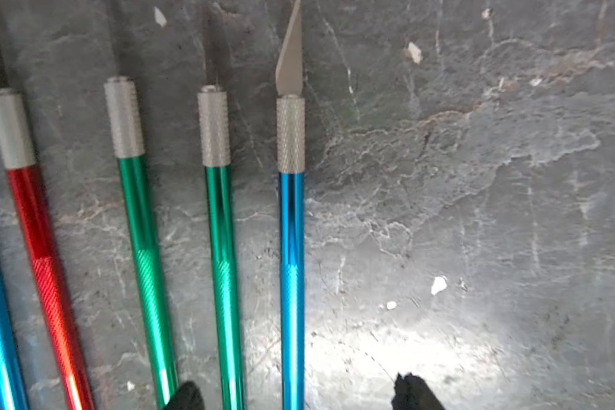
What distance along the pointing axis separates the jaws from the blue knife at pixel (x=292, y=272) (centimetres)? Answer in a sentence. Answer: Projected onto the approach axis, the distance from the fingertips to the blue knife at pixel (x=292, y=272) comes to 4 centimetres.
